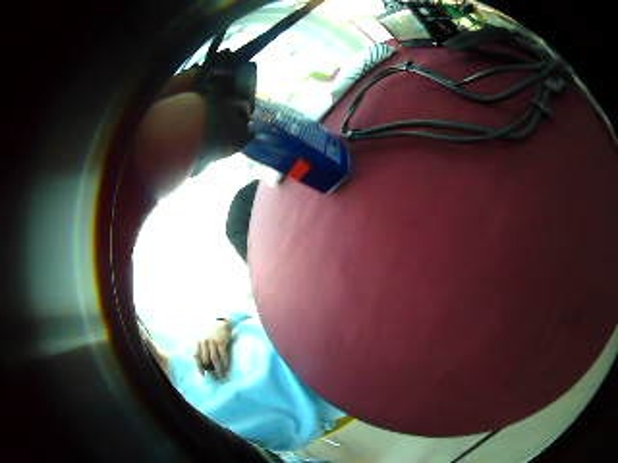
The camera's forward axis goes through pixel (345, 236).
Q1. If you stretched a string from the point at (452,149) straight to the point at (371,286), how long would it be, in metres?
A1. ~0.098 metres

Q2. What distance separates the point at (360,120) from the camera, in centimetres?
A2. Approximately 13.5 centimetres.

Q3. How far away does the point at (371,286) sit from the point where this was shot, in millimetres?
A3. The depth is 88 millimetres.

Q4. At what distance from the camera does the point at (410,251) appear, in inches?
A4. It's roughly 3.0 inches from the lens.

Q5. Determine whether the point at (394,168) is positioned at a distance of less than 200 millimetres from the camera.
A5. Yes

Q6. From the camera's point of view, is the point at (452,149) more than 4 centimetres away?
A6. Yes

